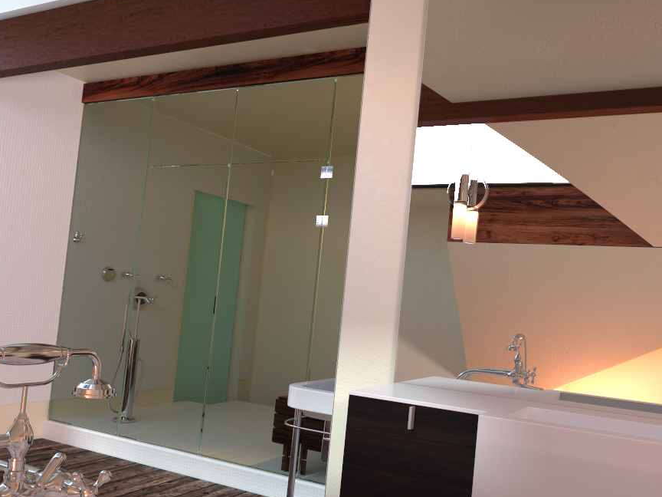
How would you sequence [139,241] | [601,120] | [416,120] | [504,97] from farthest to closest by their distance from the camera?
[139,241]
[416,120]
[504,97]
[601,120]

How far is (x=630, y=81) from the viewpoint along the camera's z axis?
2.10m

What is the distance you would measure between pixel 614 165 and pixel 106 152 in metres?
3.55

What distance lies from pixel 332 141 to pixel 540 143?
1759 mm

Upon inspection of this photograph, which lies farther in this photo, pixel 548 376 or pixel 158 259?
pixel 158 259

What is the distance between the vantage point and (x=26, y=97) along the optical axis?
4.44m

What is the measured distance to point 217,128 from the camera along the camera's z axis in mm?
4226

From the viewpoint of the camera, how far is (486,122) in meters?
2.30

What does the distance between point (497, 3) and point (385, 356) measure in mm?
1264

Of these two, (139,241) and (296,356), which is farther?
(139,241)

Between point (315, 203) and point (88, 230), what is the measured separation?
1.80m

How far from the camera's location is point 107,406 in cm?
439

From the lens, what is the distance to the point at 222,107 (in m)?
4.23

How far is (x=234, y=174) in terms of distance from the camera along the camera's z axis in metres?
4.11

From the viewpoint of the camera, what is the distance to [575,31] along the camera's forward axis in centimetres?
221

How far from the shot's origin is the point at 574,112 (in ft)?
7.11

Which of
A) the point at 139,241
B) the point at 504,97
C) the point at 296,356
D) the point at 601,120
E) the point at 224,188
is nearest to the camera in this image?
the point at 601,120

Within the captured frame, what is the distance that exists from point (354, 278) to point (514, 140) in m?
0.72

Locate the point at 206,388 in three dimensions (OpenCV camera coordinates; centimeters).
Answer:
(-75, 84, 404)

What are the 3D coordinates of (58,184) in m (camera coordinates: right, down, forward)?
(-1.88, -0.44, 4.66)

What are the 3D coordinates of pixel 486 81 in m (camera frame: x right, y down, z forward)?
(0.52, -0.56, 2.32)

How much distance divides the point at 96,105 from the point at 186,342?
188cm

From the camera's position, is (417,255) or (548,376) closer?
(548,376)
